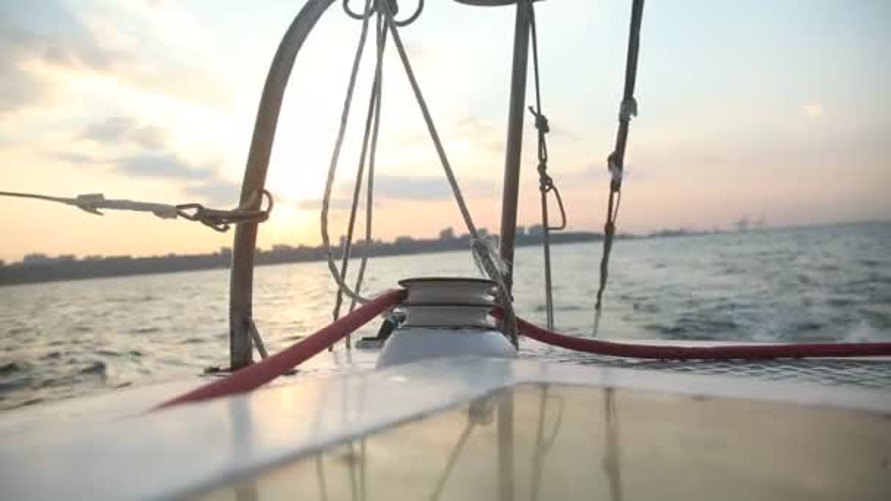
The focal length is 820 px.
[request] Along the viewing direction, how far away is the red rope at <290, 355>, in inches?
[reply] Depth: 28.6 in.
